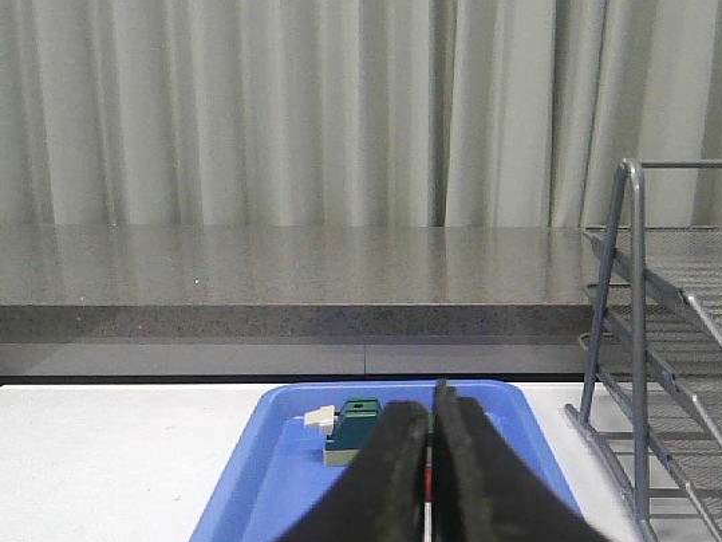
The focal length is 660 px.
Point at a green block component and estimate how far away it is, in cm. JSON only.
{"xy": [358, 413], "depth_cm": 56.6}
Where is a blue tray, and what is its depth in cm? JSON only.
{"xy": [275, 476], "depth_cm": 55.3}
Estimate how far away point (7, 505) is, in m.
0.519
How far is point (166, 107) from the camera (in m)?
1.261
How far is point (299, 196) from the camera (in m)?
1.251
